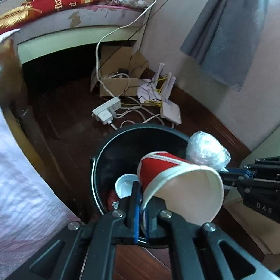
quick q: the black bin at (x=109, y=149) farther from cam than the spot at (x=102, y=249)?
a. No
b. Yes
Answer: b
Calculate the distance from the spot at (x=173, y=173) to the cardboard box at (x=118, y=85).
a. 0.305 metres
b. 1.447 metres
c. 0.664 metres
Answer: c
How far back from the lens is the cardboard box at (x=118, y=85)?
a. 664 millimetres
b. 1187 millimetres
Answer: a
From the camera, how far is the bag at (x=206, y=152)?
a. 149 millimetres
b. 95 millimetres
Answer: a
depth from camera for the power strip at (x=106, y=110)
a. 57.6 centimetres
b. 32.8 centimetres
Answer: a
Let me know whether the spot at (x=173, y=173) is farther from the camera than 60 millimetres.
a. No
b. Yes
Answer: b
